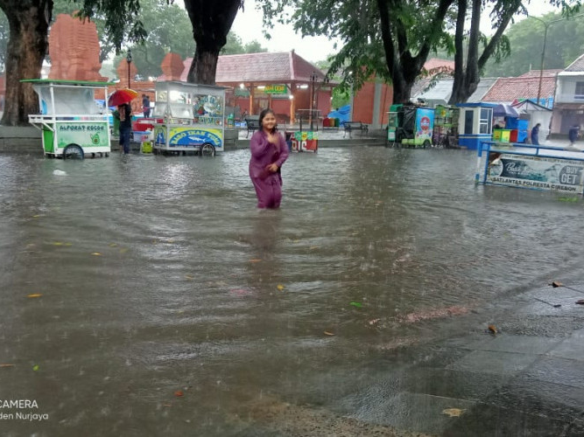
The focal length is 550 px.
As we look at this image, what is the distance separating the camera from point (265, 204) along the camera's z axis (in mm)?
8736

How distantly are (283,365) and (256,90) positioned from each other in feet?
133

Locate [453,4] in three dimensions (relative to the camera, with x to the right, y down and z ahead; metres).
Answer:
(9.50, -12.55, 32.31)

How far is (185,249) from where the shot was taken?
6.26m

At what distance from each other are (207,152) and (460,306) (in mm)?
14732

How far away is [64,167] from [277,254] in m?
9.13

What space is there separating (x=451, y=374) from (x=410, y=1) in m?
26.7

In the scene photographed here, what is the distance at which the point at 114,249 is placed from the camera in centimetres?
613

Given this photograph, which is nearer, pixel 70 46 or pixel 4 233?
pixel 4 233

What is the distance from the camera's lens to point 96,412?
9.34 ft

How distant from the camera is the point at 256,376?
3323 mm

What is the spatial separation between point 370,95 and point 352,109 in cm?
185

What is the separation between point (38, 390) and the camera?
3.05m

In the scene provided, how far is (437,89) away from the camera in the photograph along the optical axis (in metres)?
52.6

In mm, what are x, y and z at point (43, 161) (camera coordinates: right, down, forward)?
(-6513, -1502, 14479)

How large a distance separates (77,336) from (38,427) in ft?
3.69

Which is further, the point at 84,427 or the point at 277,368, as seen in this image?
the point at 277,368

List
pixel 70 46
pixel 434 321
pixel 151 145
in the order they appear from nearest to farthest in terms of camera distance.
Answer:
pixel 434 321 < pixel 151 145 < pixel 70 46

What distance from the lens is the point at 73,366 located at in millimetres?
3351

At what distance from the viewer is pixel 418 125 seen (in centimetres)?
2638

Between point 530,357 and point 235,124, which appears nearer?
point 530,357

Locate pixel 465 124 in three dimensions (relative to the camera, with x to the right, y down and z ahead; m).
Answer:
(8.77, -4.76, 27.87)

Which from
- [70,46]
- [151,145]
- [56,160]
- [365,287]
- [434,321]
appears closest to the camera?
[434,321]
